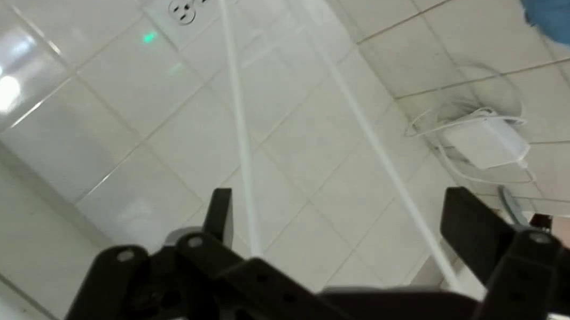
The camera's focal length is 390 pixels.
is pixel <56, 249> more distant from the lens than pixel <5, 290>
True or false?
true
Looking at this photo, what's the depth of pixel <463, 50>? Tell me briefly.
Maybe 49.4 centimeters.
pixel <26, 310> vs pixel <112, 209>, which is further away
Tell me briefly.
Pixel <112, 209>.
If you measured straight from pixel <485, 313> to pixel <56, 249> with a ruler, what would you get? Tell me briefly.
Around 43.1 centimeters, point to point.
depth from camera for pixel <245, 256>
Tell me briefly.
54.8 centimeters from the camera.
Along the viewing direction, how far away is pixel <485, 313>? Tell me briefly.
Close to 7.9 centimeters.
